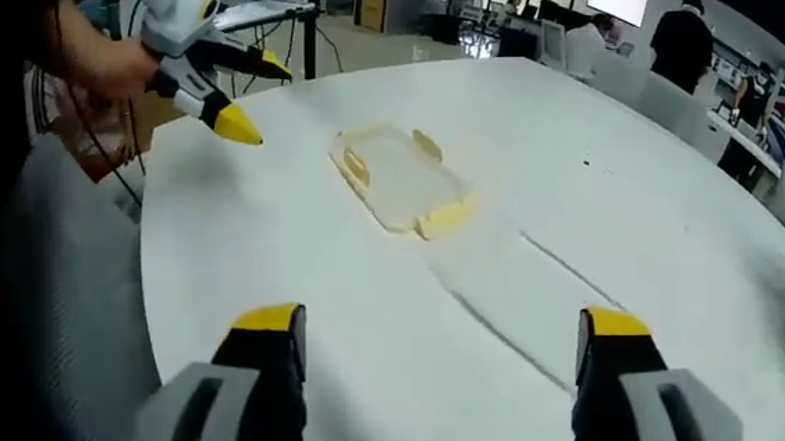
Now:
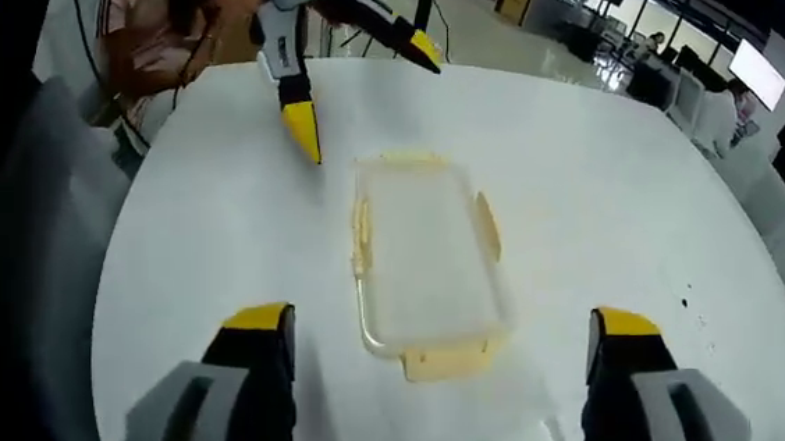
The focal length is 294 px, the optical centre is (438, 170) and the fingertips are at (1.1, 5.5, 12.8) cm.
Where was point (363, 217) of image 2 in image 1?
[351, 156]
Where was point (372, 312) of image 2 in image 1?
[378, 211]
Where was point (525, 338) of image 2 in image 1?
[484, 196]
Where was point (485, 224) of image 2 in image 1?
[425, 148]
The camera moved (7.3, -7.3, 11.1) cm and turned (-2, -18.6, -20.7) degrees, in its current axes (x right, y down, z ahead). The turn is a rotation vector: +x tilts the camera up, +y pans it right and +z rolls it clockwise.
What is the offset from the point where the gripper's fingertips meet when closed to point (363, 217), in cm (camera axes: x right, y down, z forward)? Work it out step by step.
Same point in image 1: (351, 156)
Lens distortion: small
Without the rotation = (351, 156) rotated by (2, 18.6, 20.7) degrees = (459, 134)
Disparity in x = 459 − 363 = 96 px
Pixels from centre = 459 − 438 = 21 px
Depth = (focal length × move right − pixels from centre × move ahead) / disparity = (294 × 7.3 − 21 × 11.1) / 96 = (2146.2 − 233.1) / 96 = 1913.1 / 96 = 19.9 cm
Right of the camera = (x − centre x) × depth / focal length = (363 − 438) × 19.9 / 294 = -5.1 cm
Down from the camera = (y − centre y) × depth / focal length = (217 − 170) × 19.9 / 294 = 3.2 cm
From the fingertips = (right, down, depth) − fingertips = (-5.1, 3.2, 19.9) − (1.1, 5.5, 12.8) = (-6.2, -2.3, 7.1) cm
If I closed now, would that point be between the fingertips? no
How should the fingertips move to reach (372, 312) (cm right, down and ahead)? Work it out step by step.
Same point in image 1: (378, 211)
Lens distortion: too large to triangulate
Estimated depth ≈ 18.0 cm
Right of the camera ≈ -4.5 cm
Down from the camera ≈ 9.7 cm
From the fingertips = (right, down, depth) − fingertips = (-4.5, 9.7, 18.0) − (1.1, 5.5, 12.8) = (-5.6, 4.2, 5.2) cm
If I closed now, would that point be between the fingertips? no
